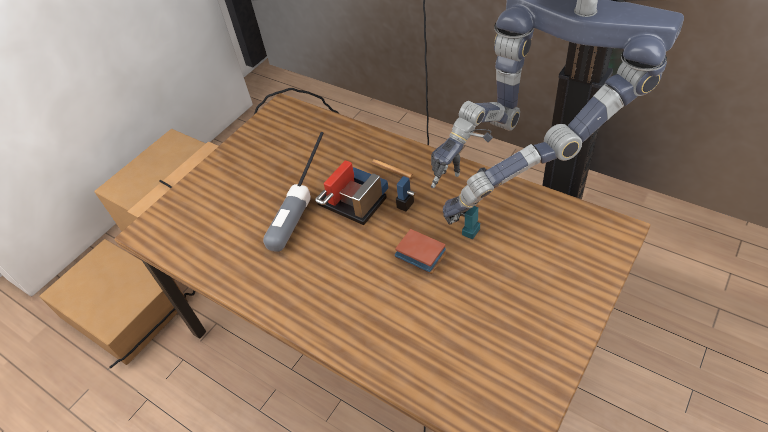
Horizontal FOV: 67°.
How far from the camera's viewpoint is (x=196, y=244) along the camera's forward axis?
2143 mm

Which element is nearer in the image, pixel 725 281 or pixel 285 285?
pixel 285 285

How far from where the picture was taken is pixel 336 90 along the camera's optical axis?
153.78 inches

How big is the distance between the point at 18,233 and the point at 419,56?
212.0cm

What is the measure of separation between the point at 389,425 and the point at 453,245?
866 mm

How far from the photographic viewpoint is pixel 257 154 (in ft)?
8.00

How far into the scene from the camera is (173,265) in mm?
2088

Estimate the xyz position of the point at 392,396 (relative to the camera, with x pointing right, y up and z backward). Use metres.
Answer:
(0.025, -0.526, -1.685)

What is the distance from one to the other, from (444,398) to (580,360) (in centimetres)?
41.8

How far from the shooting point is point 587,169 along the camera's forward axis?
244.8 cm

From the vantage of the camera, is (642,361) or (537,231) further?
(642,361)

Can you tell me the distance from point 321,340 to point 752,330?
191.0cm

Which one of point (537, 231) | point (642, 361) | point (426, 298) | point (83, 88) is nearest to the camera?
point (426, 298)

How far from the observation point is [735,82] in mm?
2020

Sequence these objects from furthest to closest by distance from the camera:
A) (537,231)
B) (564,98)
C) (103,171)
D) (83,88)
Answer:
(103,171) > (83,88) > (564,98) > (537,231)

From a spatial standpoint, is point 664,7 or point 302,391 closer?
point 664,7

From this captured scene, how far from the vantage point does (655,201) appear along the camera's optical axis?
118.58 inches

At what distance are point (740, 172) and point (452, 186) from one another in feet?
3.69

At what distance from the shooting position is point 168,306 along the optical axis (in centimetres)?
276.9

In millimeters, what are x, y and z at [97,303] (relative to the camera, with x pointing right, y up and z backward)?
(-1329, -406, -2683)

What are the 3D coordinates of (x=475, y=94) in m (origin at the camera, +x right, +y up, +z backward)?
(0.431, 0.573, -2.727)

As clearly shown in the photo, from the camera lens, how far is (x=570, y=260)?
6.348 ft

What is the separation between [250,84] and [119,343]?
2.10 metres
